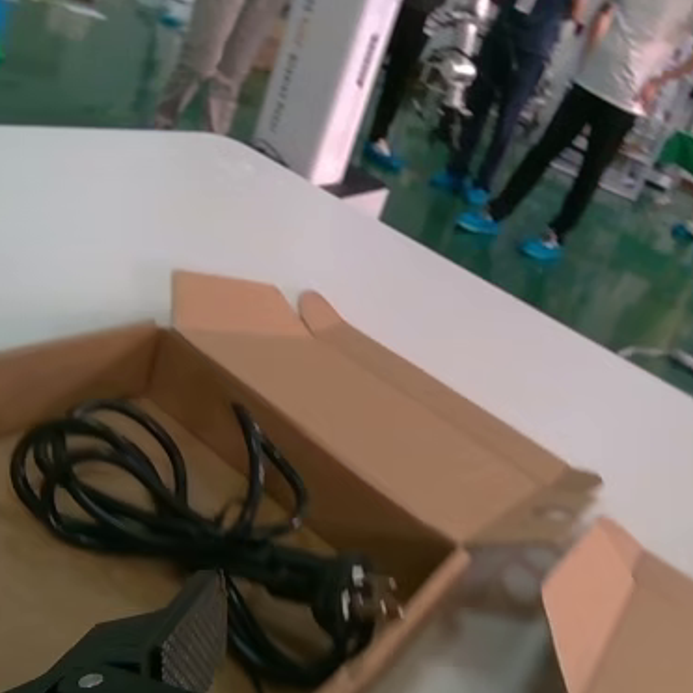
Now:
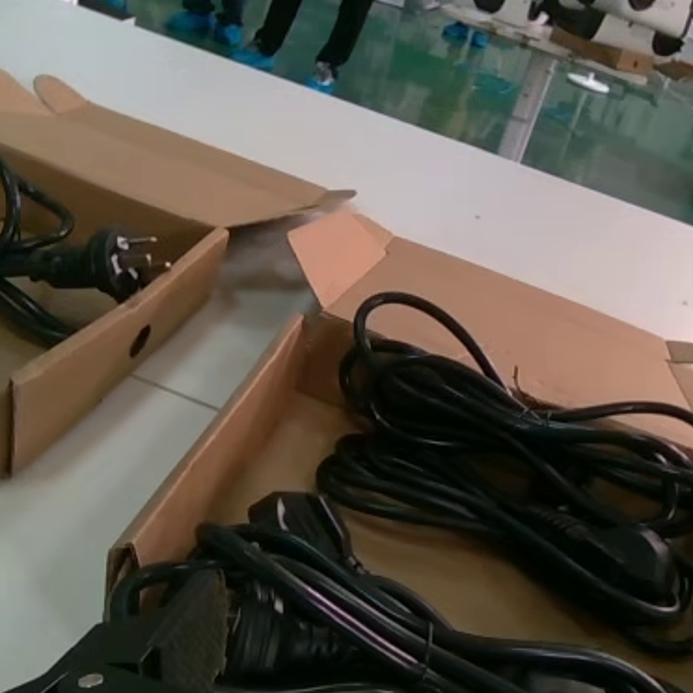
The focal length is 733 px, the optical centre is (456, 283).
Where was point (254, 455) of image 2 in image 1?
out of view
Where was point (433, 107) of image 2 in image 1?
[649, 300]
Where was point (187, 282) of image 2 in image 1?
[415, 623]
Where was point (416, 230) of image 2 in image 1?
[665, 537]
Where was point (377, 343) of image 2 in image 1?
out of view
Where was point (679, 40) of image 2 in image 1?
out of view
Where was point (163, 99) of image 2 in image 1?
[412, 322]
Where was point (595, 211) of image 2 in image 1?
out of view
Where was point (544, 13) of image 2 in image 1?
out of view
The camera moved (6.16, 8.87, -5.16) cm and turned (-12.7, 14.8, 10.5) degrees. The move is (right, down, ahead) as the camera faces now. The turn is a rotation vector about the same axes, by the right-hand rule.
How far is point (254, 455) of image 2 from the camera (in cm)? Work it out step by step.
Same point in image 1: out of view, so can't triangulate
Estimated depth ≈ 34.9 cm
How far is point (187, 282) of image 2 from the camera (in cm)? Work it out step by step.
Same point in image 1: (415, 623)
Lens distortion: small
Corrected for the turn = (415, 623) rotated by (12.7, -14.8, -10.5) degrees = (276, 469)
Parallax in y = 469 - 282 = 187 px
Pixels from centre = 469 - 283 = 186 px
Depth = (focal length · move down - pixels from centre · move ahead) / parallax = (733 · 8.87 - 186 · (-5.16)) / 187 = (6501.71 - (-959.76)) / 187 = 7461.47 / 187 = 39.9 cm
